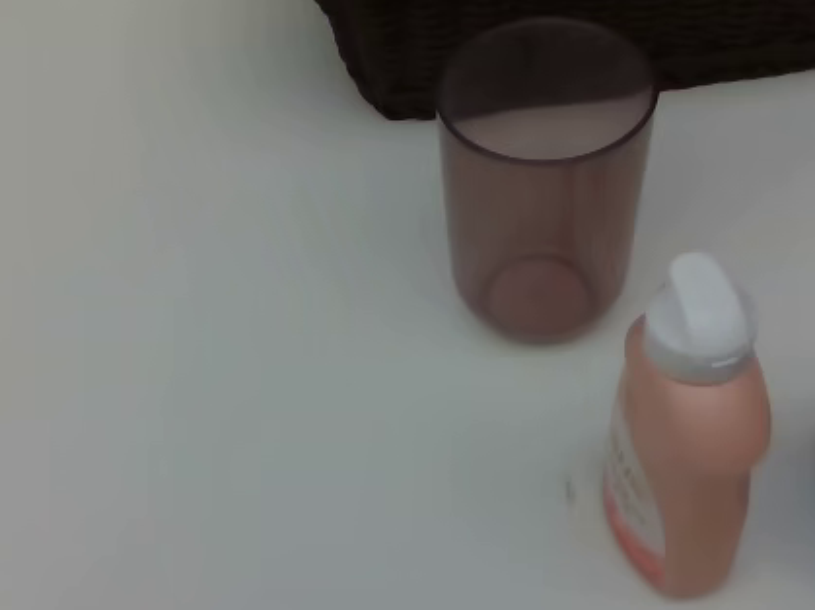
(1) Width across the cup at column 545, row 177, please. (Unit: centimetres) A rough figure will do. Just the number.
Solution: 7
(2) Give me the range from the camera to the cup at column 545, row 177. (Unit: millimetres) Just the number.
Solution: 364
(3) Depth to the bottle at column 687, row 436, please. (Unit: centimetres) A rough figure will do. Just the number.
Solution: 32
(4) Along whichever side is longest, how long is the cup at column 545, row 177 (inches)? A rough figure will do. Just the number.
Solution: 5
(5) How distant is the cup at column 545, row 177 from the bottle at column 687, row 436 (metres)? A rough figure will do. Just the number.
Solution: 0.10
